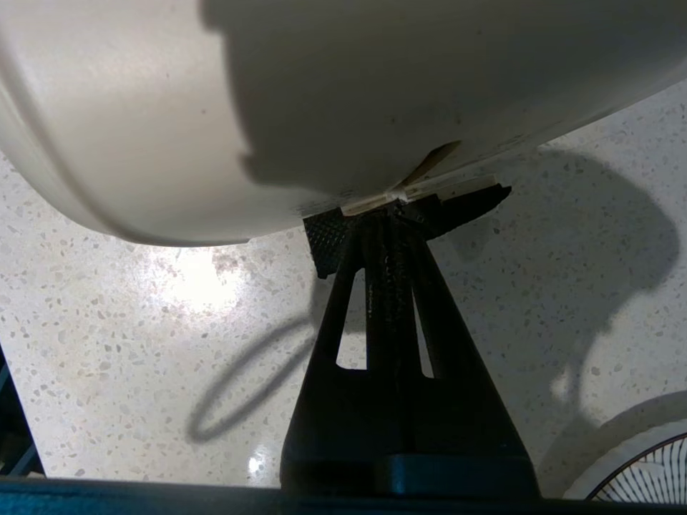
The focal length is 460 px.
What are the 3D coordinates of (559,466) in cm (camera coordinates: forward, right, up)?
(24.4, 11.4, -11.1)

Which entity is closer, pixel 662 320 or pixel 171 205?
pixel 171 205

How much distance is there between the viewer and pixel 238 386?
0.742ft

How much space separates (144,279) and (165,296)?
0.013 meters

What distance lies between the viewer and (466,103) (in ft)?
0.198

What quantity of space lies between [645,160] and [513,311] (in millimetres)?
98

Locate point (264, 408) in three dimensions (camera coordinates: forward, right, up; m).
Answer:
(0.229, -0.039, -0.075)

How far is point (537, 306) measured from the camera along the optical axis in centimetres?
23.2

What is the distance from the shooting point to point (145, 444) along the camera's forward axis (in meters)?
0.227

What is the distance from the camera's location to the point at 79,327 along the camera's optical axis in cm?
21.7

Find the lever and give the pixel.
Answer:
[422, 191]

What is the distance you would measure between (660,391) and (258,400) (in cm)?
21.0

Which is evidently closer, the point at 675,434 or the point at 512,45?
the point at 512,45

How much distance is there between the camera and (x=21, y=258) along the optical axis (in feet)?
0.693

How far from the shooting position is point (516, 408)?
23.9cm

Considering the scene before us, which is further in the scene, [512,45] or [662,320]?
[662,320]

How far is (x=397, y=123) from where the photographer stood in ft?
0.197

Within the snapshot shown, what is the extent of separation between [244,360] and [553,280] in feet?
0.519
